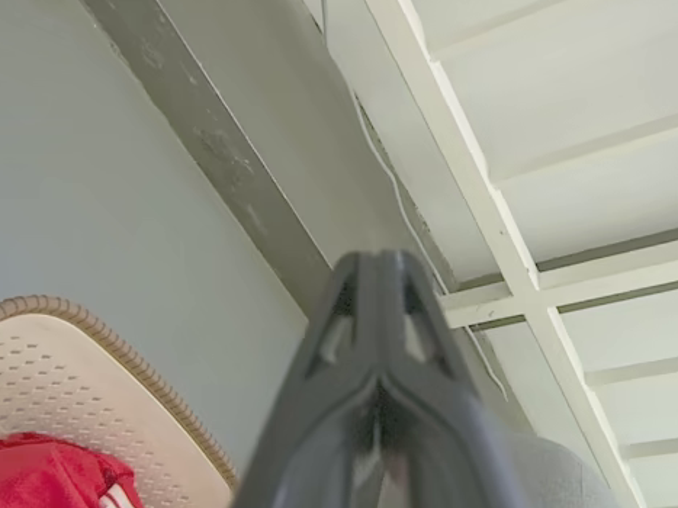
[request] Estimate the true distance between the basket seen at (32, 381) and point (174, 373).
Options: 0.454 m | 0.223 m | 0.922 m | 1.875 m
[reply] 0.223 m
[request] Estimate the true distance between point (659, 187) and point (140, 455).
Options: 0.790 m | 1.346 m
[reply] 0.790 m
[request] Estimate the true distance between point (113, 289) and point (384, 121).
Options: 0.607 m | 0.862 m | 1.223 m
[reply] 0.607 m
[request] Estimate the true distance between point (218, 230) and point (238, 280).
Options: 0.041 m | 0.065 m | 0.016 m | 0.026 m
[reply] 0.065 m
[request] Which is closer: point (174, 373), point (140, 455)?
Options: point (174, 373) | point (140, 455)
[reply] point (140, 455)
